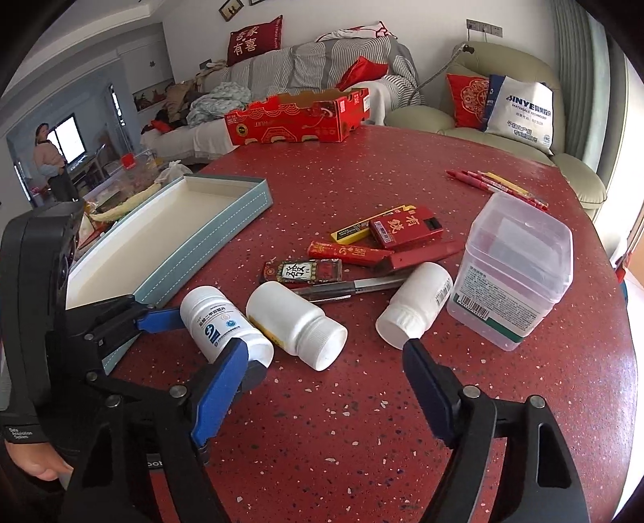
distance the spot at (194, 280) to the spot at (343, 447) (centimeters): 20.1
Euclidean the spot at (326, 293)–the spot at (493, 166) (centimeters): 39.7
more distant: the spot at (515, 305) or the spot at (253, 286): spot at (253, 286)
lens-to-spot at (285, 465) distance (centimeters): 11.2
